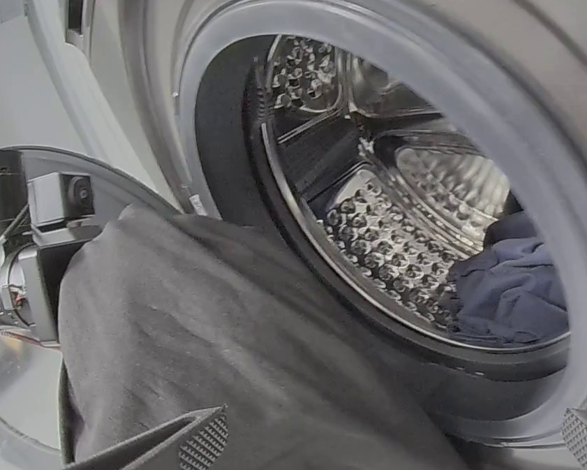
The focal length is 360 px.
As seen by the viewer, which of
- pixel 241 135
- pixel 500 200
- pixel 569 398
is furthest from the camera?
pixel 500 200

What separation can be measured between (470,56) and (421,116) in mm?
399

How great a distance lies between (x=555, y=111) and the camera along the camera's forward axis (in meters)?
0.074

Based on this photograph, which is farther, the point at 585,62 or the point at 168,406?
the point at 168,406

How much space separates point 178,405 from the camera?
0.428 ft

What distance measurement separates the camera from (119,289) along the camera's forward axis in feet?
0.508

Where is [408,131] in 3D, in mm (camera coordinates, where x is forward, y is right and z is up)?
(482, 158, 147)

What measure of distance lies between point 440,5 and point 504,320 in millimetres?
291

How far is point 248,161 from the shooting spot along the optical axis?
331 mm

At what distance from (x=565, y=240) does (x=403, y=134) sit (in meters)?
0.440

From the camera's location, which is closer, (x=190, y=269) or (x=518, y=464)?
(x=190, y=269)

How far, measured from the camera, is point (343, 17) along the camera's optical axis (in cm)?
10.5

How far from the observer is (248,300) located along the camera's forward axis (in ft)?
0.499

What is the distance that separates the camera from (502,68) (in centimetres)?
7.9

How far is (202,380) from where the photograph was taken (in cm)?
13.6

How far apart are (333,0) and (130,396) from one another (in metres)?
0.156

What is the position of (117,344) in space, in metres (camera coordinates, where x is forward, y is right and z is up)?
(0.141, -0.072, -0.043)
